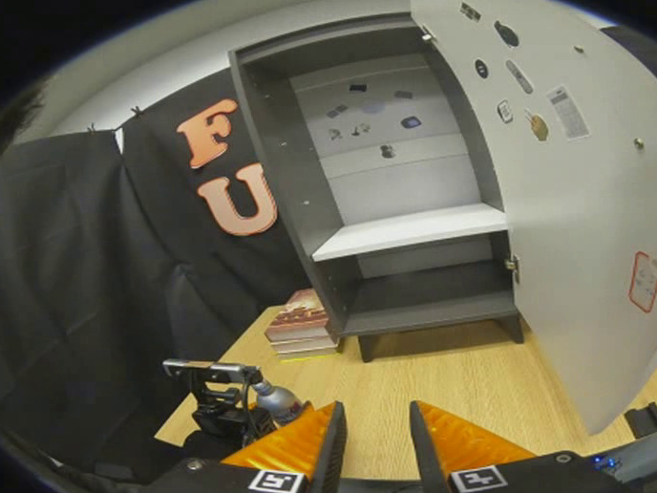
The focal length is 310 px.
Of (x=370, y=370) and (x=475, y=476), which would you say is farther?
(x=370, y=370)

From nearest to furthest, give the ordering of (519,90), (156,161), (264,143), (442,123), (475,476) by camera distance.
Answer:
(475,476) < (519,90) < (264,143) < (442,123) < (156,161)

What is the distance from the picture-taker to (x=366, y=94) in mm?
755

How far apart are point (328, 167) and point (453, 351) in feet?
2.08

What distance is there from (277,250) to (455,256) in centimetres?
65.5

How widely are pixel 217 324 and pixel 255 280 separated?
315mm

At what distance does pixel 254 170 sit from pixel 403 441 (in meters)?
1.05

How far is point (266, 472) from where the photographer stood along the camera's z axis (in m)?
0.07

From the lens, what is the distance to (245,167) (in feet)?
3.56

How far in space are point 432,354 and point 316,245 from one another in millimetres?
373

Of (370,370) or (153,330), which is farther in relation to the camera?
(153,330)

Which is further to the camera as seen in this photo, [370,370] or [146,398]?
[146,398]

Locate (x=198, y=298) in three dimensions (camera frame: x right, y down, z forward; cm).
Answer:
(-56.6, 23.2, 120.7)

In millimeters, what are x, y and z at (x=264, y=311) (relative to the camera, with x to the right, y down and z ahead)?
(-275, 302, 1228)

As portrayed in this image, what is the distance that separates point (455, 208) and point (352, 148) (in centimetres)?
33.7

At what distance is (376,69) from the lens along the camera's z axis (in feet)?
2.37

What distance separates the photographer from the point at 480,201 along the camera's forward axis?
31.23 inches

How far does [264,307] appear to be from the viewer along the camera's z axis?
4.024ft

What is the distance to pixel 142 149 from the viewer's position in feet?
3.29

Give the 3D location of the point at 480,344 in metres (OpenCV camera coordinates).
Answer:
(0.332, 0.238, 0.571)

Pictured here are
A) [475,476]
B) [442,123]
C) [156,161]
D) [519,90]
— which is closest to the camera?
[475,476]

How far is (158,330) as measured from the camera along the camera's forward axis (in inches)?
47.77

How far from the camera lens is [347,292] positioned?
2.538 ft
